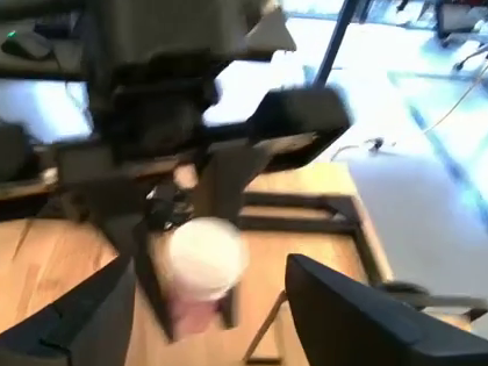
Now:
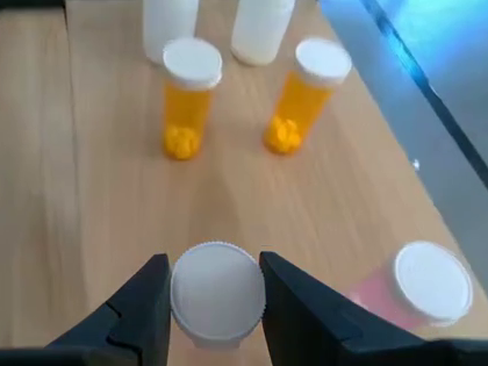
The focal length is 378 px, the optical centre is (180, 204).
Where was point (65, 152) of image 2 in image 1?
out of view
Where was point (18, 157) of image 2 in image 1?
out of view
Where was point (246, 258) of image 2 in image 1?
moved
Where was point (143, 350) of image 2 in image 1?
on the gripper
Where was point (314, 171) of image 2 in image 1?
out of view
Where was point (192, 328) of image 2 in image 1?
moved
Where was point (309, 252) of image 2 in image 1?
out of view
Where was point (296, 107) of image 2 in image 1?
out of view
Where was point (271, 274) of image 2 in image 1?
on the gripper
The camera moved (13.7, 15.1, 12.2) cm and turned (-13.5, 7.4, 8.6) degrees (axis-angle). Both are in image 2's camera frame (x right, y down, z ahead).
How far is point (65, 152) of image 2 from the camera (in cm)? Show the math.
Same point in image 1: out of view, so can't triangulate
Depth ≈ 38.3 cm
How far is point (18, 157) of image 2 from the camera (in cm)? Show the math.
Same point in image 1: out of view, so can't triangulate
Depth ≈ 37.6 cm
